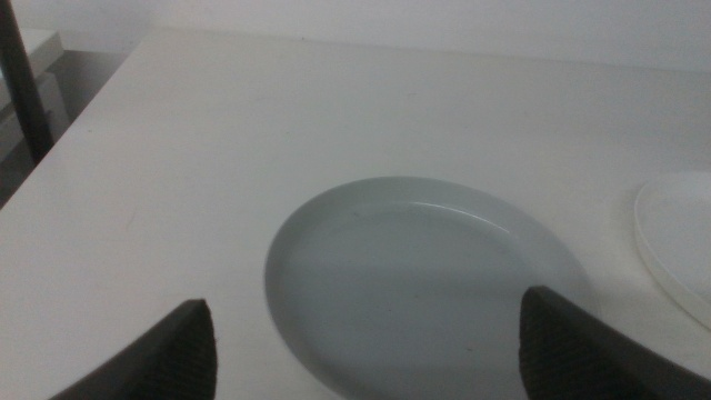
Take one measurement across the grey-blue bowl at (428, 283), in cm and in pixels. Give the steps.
Actual span ≈ 18.2 cm
Edges: (266, 288), (591, 288)
Span in the image = 591 - 266 = 325 px
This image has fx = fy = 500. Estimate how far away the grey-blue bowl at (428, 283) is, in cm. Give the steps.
Distance from the camera = focal length * actual span / span in the image = 500 * 18.2 / 325 = 28.0 cm
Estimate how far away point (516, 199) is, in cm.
37.4
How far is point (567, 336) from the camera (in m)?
0.096
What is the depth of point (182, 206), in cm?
33.9
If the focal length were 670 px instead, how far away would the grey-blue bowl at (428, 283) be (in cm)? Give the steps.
Distance from the camera = focal length * actual span / span in the image = 670 * 18.2 / 325 = 37.5 cm
